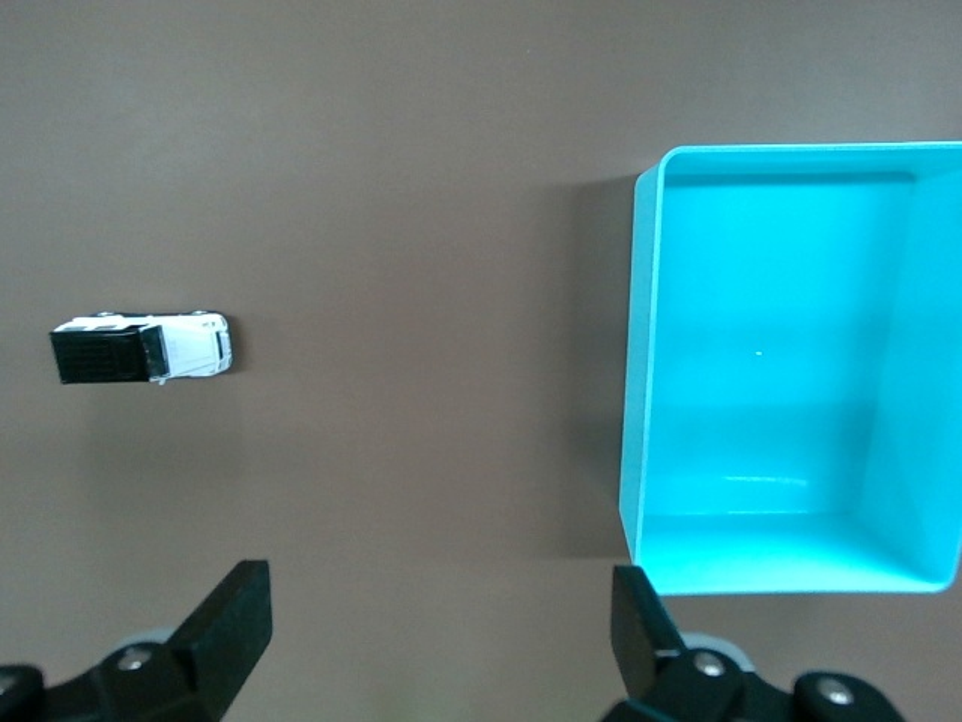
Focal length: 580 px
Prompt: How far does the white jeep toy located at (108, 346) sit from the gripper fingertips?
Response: About 39.9 centimetres from the white jeep toy located at (108, 346).

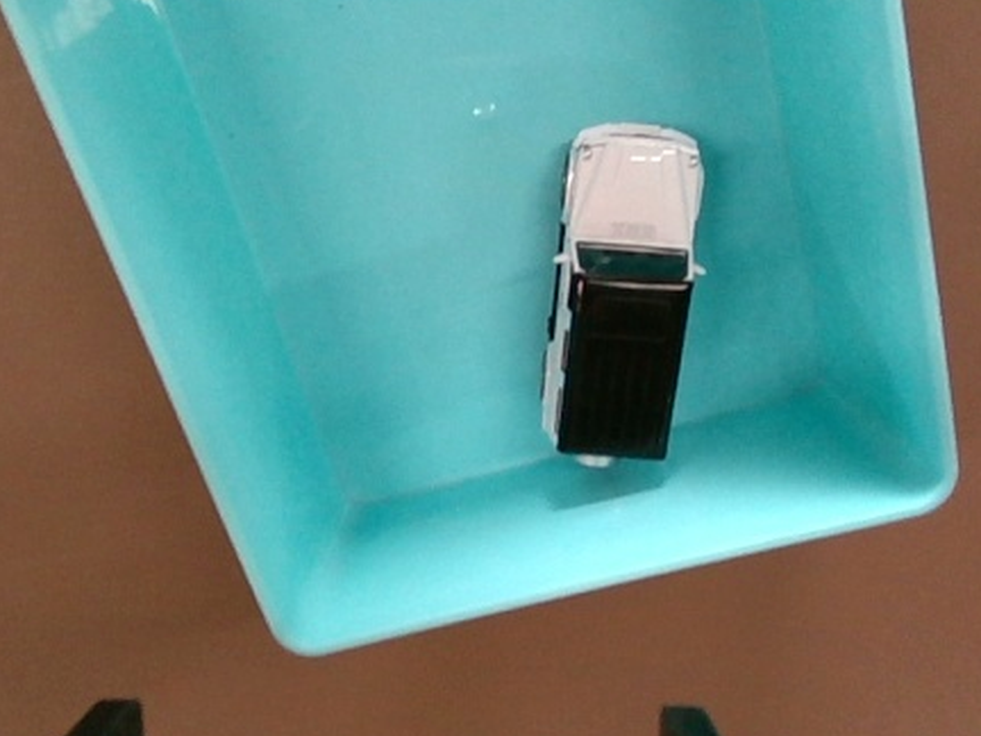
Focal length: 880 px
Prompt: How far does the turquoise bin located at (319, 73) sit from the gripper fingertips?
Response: About 26.5 centimetres from the turquoise bin located at (319, 73).

